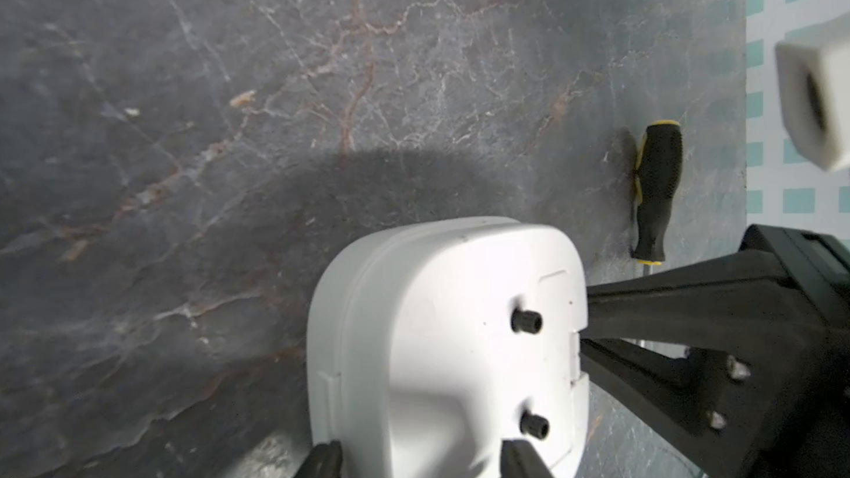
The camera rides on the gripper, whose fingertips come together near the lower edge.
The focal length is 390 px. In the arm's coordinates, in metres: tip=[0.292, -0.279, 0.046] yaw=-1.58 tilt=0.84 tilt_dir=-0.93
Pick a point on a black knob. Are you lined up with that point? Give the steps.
Black knob: at (533, 425)
Where the gripper would land if lowered vertically: (414, 467)
Error right in the picture ≈ 0.041 m
Error up in the picture ≈ 0.000 m
Picture right, in the arm's axes = (cos(yaw), sin(yaw)) = (cos(-1.58), sin(-1.58)) = (-0.009, -1.000)
Picture up, in the arm's axes = (-sin(yaw), cos(yaw)) = (1.000, -0.009)
Move = error right * picture right + error up * picture up = 0.041 * (-0.009, -1.000) + 0.000 * (1.000, -0.009) = (0.000, -0.041) m
New position = tip + move = (0.292, -0.279) + (0.000, -0.041) = (0.292, -0.320) m
Distance to move = sqrt(0.000^2 + (-0.041)^2) = 0.041 m
Lined up (within 0.02 m)? 0.041 >= 0.02, so no
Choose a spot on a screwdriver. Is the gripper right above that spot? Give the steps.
Screwdriver: at (655, 184)
Where the gripper would land if lowered vertically: (414, 467)
Error right in the picture ≈ 0.202 m
Error up in the picture ≈ 0.085 m
Picture right, in the arm's axes = (cos(yaw), sin(yaw)) = (cos(-1.58), sin(-1.58)) = (-0.009, -1.000)
Picture up, in the arm's axes = (-sin(yaw), cos(yaw)) = (1.000, -0.009)
Move = error right * picture right + error up * picture up = 0.202 * (-0.009, -1.000) + 0.085 * (1.000, -0.009) = (0.083, -0.203) m
New position = tip + move = (0.292, -0.279) + (0.083, -0.203) = (0.375, -0.482) m
Distance to move = sqrt(0.083^2 + (-0.203)^2) = 0.219 m
Lined up (within 0.02 m)? 0.219 >= 0.02, so no
